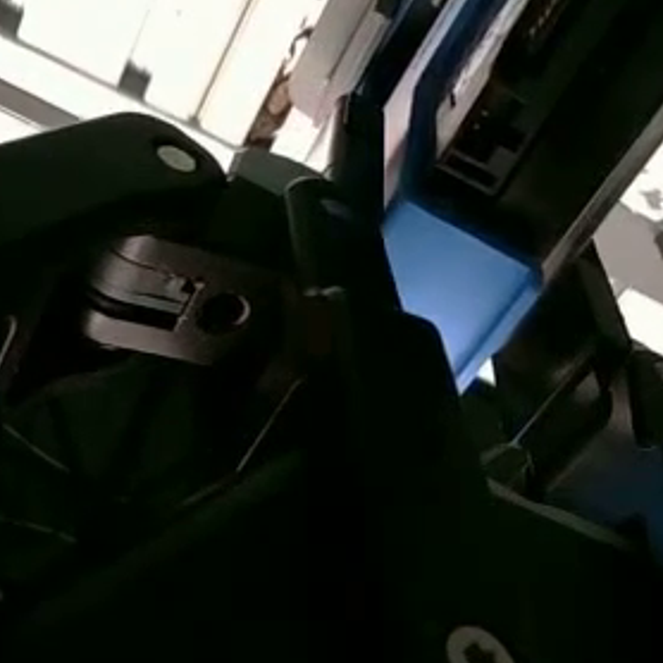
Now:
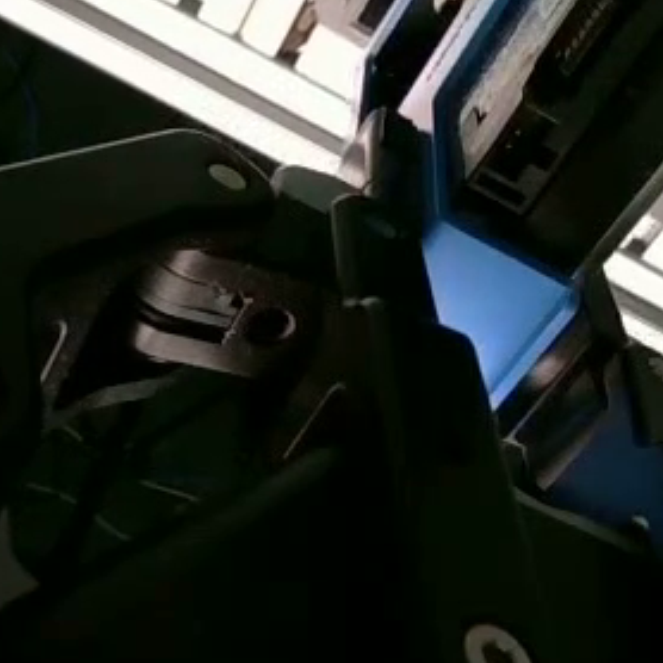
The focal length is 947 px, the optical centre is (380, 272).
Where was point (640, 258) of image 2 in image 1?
out of view
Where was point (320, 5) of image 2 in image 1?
[295, 84]
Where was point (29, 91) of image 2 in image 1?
hidden
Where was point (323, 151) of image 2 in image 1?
hidden
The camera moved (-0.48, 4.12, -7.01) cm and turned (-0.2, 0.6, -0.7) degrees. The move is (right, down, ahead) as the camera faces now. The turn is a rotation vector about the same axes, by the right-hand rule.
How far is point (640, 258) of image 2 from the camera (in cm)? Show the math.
Match in image 1: out of view, so can't triangulate
Depth by eye: about 38.9 cm
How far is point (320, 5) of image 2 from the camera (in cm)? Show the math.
Match in image 1: (295, 84)
Lens distortion: small
Corrected for the turn = (295, 84) rotated by (0.2, -0.6, 0.7) degrees = (287, 79)
Disparity in y = 79 - 5 = 74 px
Pixels from centre = 79 - 272 = -193 px
Depth = (focal length * move down - pixels from centre * move ahead) / disparity = (947 * 4.12 - (-193) * (-7.01)) / 74 = (3901.64 - 1352.93) / 74 = 2548.71 / 74 = 34.4 cm
